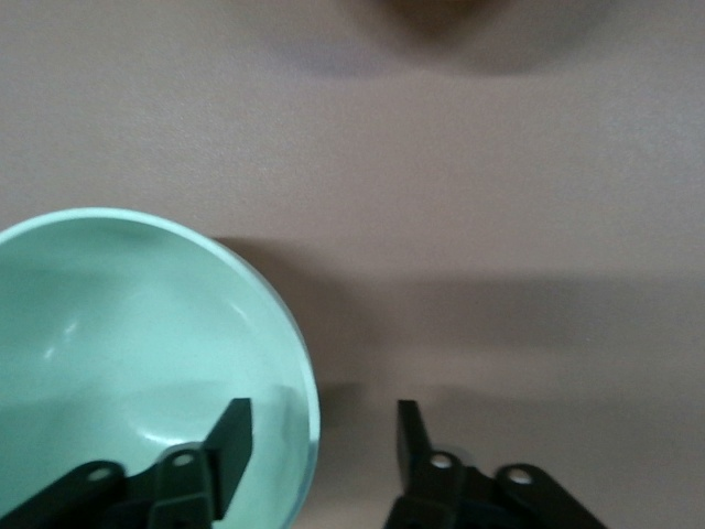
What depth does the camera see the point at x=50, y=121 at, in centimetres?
18.2 centimetres

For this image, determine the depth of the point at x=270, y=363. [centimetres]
17.9 centimetres

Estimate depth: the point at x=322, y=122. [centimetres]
17.6 centimetres

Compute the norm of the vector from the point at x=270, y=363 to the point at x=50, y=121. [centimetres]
14.1 centimetres

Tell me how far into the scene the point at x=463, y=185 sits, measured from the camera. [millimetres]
176 millimetres

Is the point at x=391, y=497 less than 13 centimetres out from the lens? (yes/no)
no

